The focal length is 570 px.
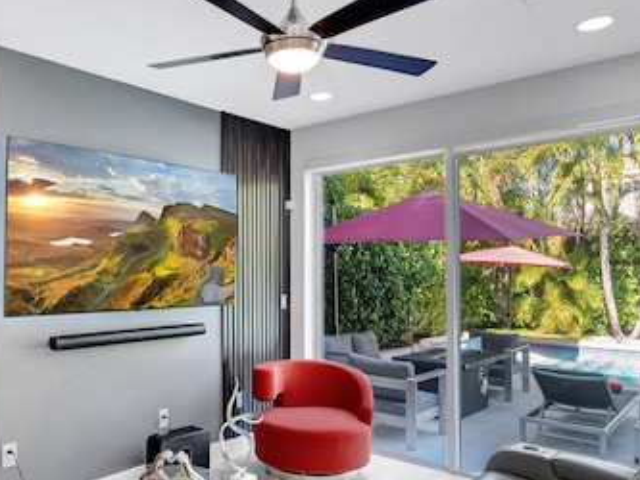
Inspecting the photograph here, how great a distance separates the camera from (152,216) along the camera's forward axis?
380 cm

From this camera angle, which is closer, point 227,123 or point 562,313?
point 562,313

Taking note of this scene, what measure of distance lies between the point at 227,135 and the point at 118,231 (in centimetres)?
134

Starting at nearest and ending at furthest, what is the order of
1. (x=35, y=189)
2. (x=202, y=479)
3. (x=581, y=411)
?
(x=202, y=479)
(x=35, y=189)
(x=581, y=411)

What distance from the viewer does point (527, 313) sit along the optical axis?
397cm

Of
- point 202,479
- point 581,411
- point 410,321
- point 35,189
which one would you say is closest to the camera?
point 202,479

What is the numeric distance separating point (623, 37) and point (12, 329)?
3720 millimetres

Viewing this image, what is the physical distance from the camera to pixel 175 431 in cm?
377

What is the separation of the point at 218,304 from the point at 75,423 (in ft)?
4.50

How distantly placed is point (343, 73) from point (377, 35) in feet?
1.89

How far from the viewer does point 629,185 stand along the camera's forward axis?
366 centimetres

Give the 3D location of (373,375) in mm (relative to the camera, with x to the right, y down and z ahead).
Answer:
(403, 1071, 4489)

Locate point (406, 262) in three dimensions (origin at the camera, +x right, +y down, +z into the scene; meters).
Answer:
(0.64, 0.18, 4.48)

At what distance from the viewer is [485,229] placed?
4.11m

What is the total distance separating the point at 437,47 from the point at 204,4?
135 cm

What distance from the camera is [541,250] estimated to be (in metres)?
3.91

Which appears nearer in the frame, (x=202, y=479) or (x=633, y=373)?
(x=202, y=479)

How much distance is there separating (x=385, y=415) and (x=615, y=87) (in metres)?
2.72

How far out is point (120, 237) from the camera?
11.8ft

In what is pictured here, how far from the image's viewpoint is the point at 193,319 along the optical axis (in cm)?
417

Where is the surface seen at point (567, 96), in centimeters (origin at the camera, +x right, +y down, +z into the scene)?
(148, -86, 377)

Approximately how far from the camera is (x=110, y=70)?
3457 millimetres

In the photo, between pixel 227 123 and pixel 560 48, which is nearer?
pixel 560 48
